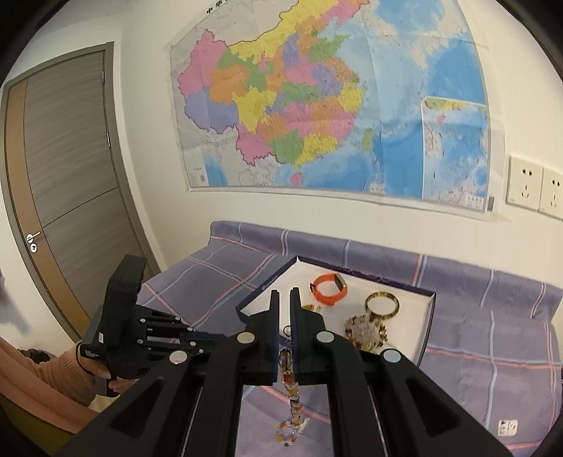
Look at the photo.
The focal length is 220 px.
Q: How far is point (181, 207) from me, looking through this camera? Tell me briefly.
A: Estimated at 90.2 centimeters.
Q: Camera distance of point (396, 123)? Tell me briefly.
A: I'd estimate 30.0 centimeters.
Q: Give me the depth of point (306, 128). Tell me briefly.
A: About 40.7 centimeters from the camera.
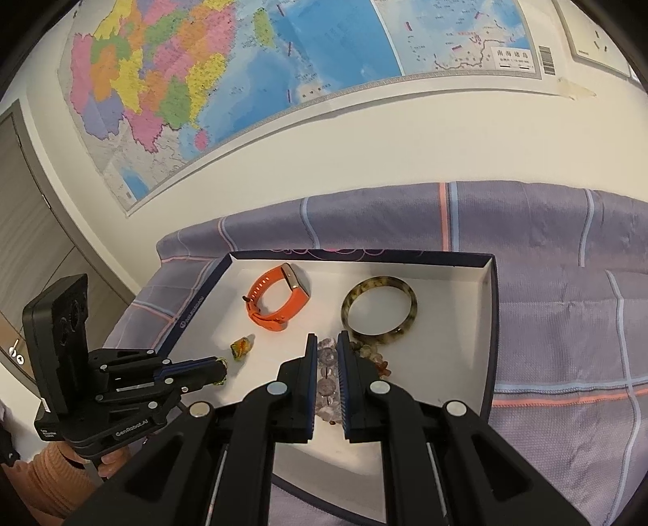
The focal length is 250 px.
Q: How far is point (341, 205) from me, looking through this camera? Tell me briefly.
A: Estimated at 27.2 centimeters.
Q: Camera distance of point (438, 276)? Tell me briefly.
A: I'd estimate 18.7 centimeters.
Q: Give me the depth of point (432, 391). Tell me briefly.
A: About 13.8 centimeters from the camera.
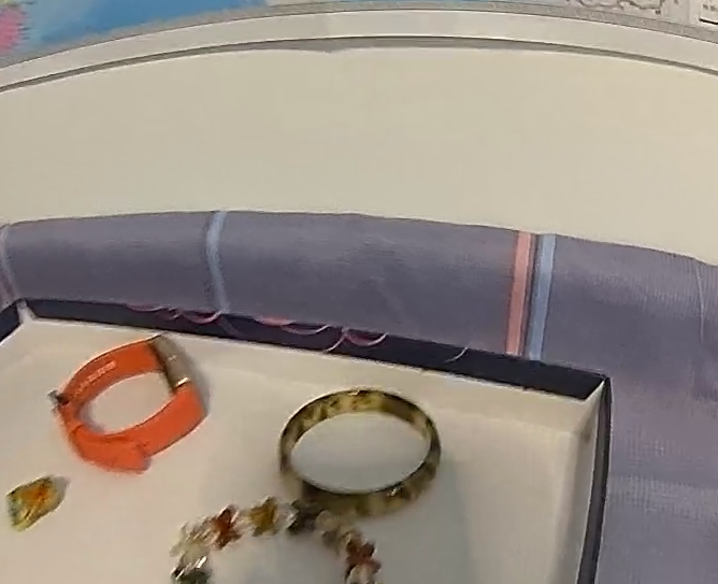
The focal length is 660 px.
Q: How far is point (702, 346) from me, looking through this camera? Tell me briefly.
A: Estimated at 29.2 centimeters.
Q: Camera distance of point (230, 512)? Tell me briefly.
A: I'd estimate 21.5 centimeters.
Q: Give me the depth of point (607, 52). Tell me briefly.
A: About 27.3 centimeters from the camera.
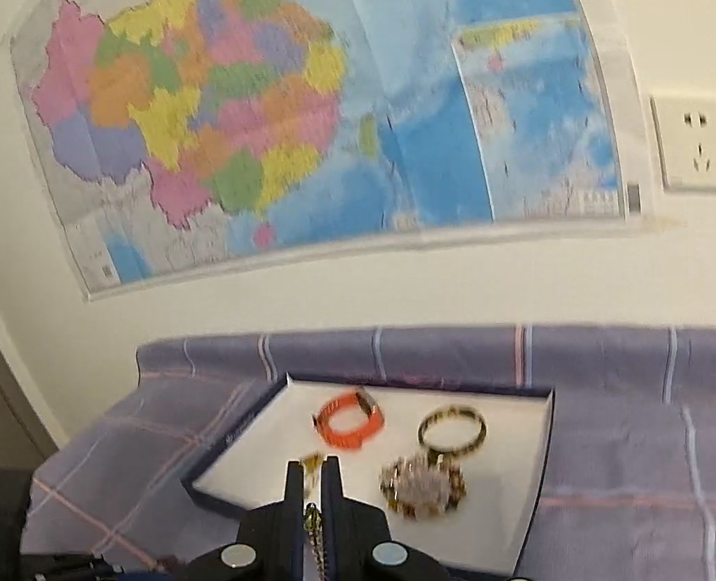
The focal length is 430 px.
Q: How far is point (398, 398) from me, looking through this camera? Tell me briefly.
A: Estimated at 41.4 centimeters.
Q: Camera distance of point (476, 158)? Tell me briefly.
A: I'd estimate 38.9 centimeters.
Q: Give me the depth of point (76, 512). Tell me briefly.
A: About 35.4 centimeters from the camera.
